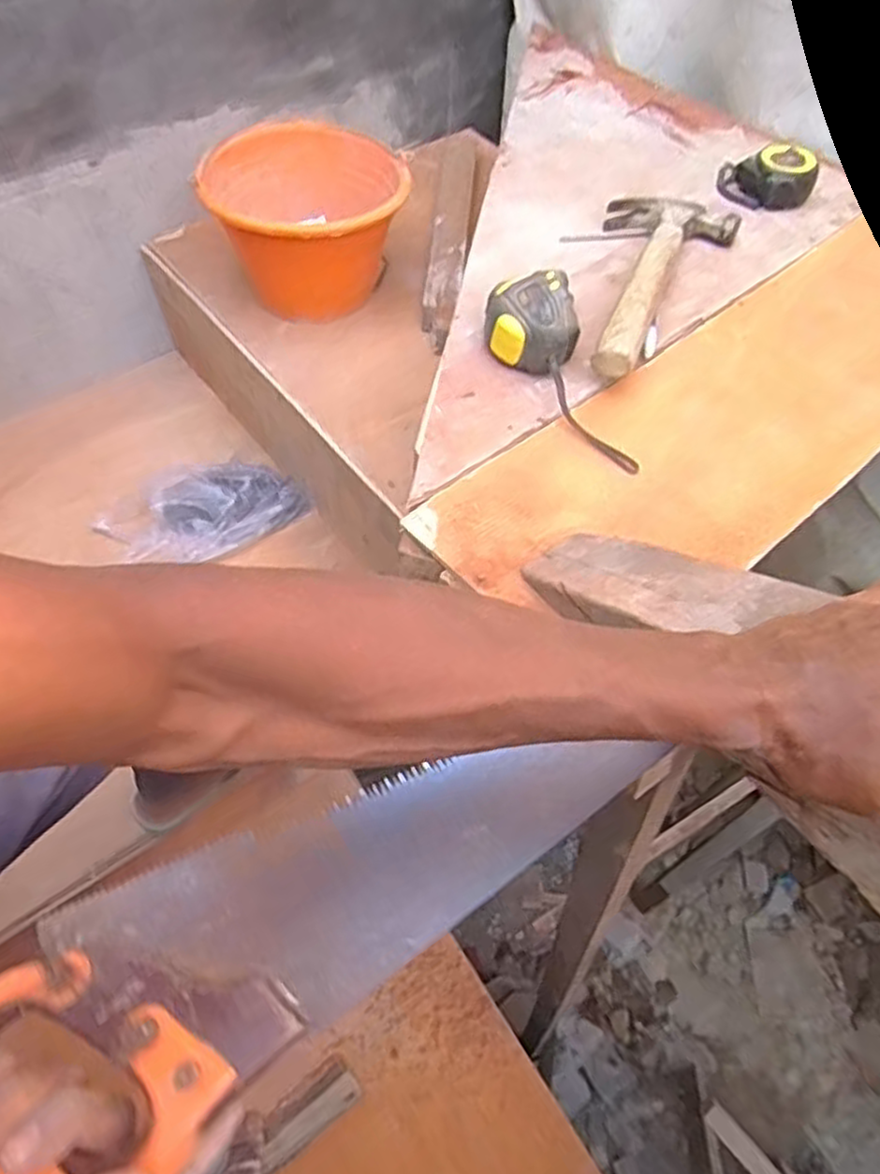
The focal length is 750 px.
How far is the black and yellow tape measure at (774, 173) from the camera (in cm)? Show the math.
Endpoints: (717, 176), (818, 175)
Real size ~ 11.0 cm
Apparent size = sqrt((818 - 717)**2 + (176 - 175)**2) = 101 px
Depth = focal length * real size / apparent size = 750 * 11.0 / 101 = 81.7 cm
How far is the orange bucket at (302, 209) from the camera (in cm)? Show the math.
Endpoints: (194, 185), (412, 185)
Real size ~ 27.9 cm
Apparent size = 412 - 194 = 218 px
Depth = focal length * real size / apparent size = 750 * 27.9 / 218 = 96.0 cm
